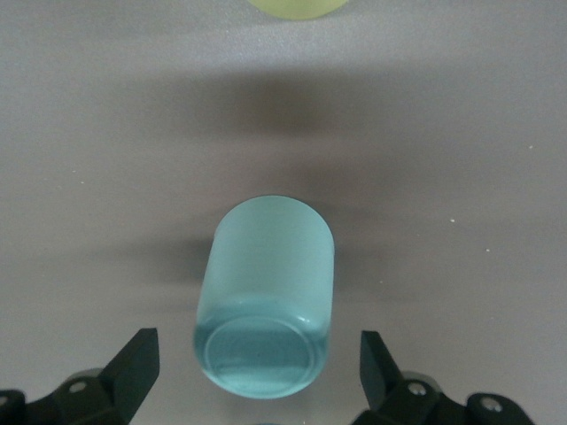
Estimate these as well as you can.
Q1. From where this photo was taken, how far away is pixel (345, 264)?
A1. 21 cm

Q2. Estimate the distance from the camera to the cup @ (267, 293).
A2. 13 cm

Q3. Quick one: depth of pixel (405, 170)?
A3. 19 cm

Q4. Taking 12 cm as the threshold, is pixel (56, 305) beyond it from the camera? Reply YES or NO.
A4. YES

